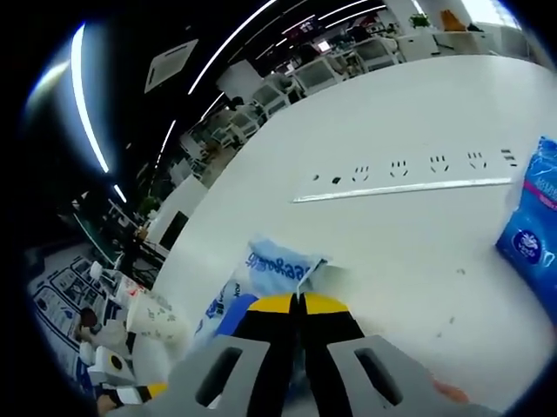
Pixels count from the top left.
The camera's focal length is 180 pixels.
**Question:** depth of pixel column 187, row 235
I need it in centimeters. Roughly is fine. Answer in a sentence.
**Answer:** Pixel column 187, row 235 appears at a camera distance of 43 cm.

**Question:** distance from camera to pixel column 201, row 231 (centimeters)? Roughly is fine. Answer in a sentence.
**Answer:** In this image, the depth of pixel column 201, row 231 is roughly 38 cm.

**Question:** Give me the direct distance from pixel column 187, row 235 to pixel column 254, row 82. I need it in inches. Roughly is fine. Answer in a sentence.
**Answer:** A string stretched from pixel column 187, row 235 to pixel column 254, row 82 would measure 192 in.

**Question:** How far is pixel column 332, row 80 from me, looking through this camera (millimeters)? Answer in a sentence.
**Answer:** Relative to the camera, pixel column 332, row 80 sits at a depth of 1826 mm.

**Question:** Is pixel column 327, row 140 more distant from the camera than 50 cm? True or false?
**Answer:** false

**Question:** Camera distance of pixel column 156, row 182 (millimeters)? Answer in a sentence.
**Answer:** Pixel column 156, row 182 is at a depth of 4051 mm.

